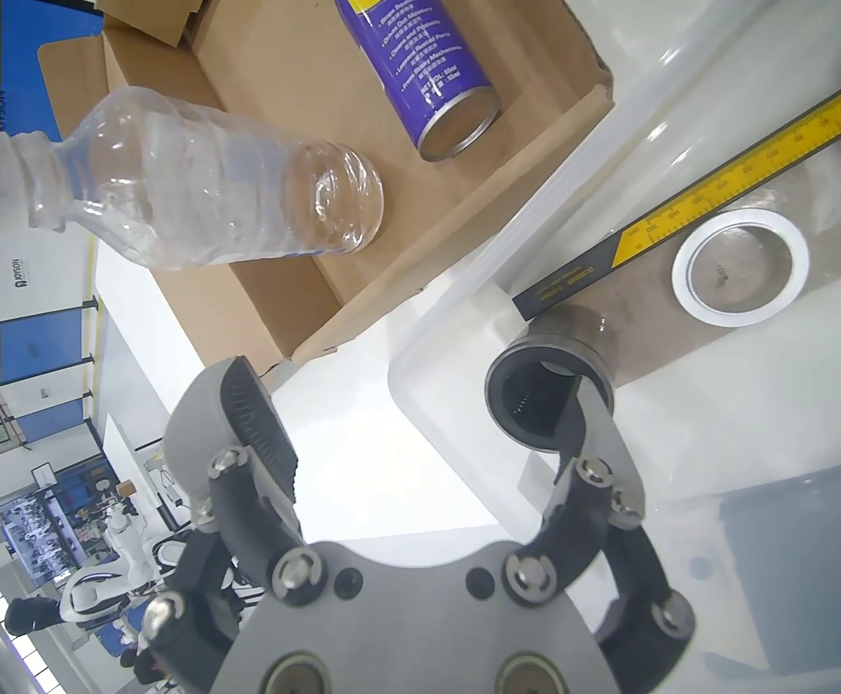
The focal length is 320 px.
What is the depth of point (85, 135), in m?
0.095
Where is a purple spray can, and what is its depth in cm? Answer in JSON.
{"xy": [427, 73], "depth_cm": 13.0}
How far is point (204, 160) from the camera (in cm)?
11.4
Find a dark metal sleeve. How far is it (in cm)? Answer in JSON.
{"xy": [559, 328], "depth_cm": 13.5}
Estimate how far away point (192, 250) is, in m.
0.123
